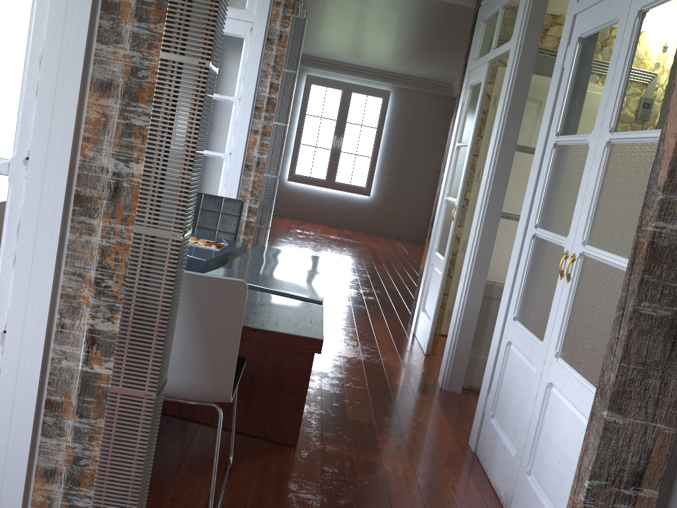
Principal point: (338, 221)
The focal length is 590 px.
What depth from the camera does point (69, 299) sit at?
1.40 metres

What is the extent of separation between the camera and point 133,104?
1.35m

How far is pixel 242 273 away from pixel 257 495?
3.56 feet

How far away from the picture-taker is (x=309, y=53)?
10388 millimetres

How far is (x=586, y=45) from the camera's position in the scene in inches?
101

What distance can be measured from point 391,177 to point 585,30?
27.9 ft

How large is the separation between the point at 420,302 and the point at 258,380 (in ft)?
7.98

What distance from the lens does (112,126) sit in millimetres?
1353

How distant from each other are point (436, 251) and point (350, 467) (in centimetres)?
239

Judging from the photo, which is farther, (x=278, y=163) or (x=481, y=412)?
(x=278, y=163)

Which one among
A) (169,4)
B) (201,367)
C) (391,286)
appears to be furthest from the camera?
(391,286)

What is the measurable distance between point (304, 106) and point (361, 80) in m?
1.18

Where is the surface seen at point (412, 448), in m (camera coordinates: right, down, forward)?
(0.36, 1.12, 2.88)

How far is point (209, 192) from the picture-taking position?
4.85 meters

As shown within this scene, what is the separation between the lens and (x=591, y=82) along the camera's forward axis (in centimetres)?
246

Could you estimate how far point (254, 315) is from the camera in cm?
232

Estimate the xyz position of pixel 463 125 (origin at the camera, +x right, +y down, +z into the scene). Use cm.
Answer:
(98, -75, 461)

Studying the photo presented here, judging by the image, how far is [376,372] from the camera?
3.84 meters

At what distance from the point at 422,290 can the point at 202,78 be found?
12.3 feet

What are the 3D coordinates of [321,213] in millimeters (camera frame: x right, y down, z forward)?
(-321, -151, 11135)

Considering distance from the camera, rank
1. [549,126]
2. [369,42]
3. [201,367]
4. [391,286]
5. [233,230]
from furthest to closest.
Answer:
[369,42]
[391,286]
[233,230]
[549,126]
[201,367]

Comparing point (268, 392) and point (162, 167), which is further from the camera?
point (268, 392)

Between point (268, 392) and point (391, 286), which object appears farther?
point (391, 286)
